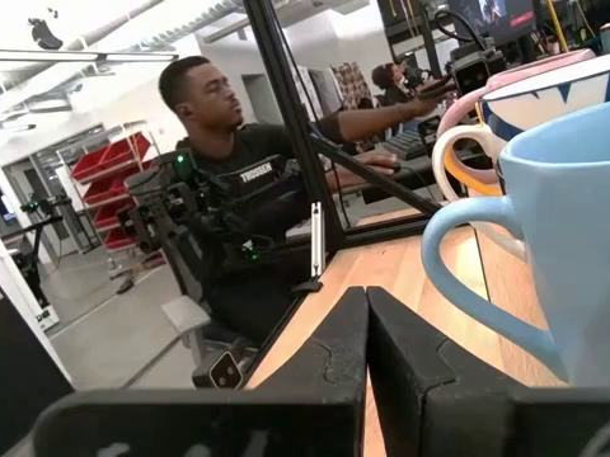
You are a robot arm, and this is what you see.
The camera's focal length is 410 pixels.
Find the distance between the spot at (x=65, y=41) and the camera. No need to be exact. about 16 ft
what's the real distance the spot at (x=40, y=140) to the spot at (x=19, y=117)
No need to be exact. about 1 ft
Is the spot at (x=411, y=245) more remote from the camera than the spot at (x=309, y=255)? no
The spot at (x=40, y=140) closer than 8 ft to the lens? no
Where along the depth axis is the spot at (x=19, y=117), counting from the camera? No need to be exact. about 17 ft
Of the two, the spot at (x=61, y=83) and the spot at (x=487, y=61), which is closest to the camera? the spot at (x=487, y=61)
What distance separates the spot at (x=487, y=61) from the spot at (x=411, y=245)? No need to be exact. about 1 ft
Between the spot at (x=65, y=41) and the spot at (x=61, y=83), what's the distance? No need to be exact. about 2 ft
